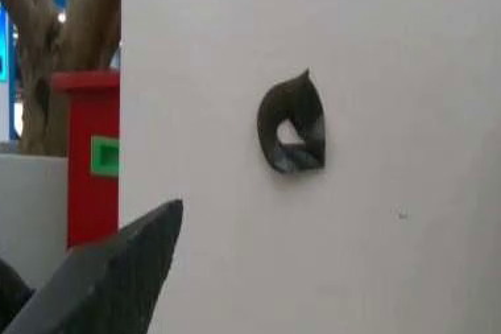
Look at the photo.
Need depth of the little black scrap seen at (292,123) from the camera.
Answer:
Approximately 0.389 meters
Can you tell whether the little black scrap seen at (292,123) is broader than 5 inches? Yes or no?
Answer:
No
